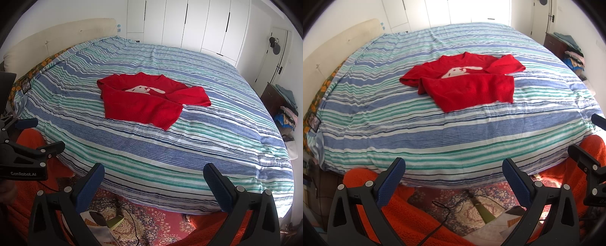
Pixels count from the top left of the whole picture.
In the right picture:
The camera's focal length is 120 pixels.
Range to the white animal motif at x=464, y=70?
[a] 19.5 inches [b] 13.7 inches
a

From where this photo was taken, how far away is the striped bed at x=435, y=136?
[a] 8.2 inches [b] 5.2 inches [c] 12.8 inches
c

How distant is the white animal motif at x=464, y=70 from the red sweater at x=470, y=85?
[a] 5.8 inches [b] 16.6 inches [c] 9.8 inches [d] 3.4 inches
a

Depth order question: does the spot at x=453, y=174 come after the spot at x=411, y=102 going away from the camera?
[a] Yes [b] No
b

